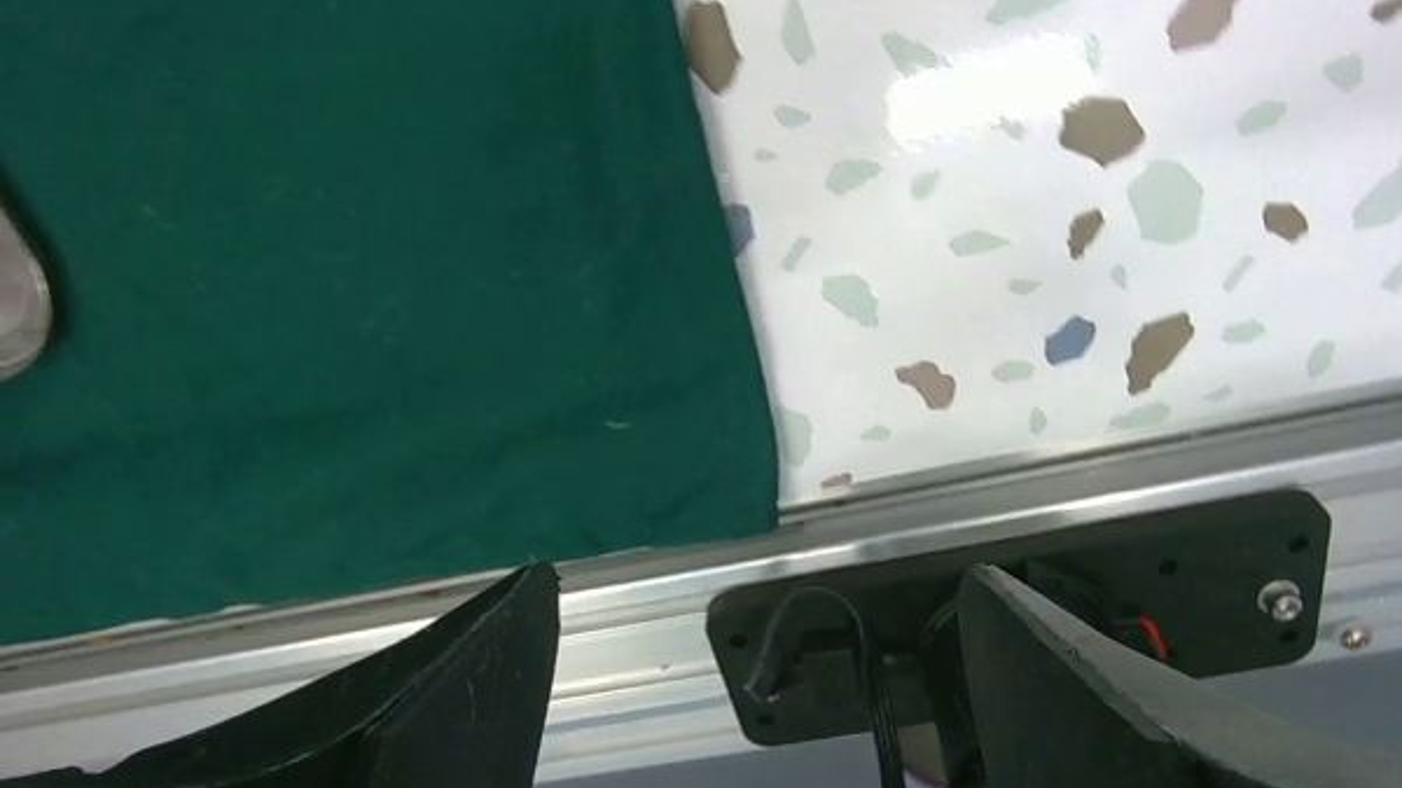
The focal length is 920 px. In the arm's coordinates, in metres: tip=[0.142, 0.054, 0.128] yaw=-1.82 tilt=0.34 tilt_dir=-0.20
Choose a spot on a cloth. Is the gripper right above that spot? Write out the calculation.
Cloth: at (361, 188)
Where the gripper would land: (769, 312)
Error right in the image ≈ -0.104 m
Error up in the image ≈ 0.035 m
Image right, in the arm's axes = (cos(yaw), sin(yaw)) = (cos(-1.82), sin(-1.82)) = (-0.247, -0.969)
Image up, in the arm's axes = (-sin(yaw), cos(yaw)) = (0.969, -0.247)
Move = error right × image right + error up × image up = -0.104 × (-0.247, -0.969) + 0.035 × (0.969, -0.247) = (0.060, 0.092) m
Goal = tip + move = (0.142, 0.054) + (0.060, 0.092) = (0.202, 0.146) m
Distance to move = √(0.060² + 0.092²) = 0.110 m
Lined up (within 0.02 m)? 0.110 ≥ 0.02, so no
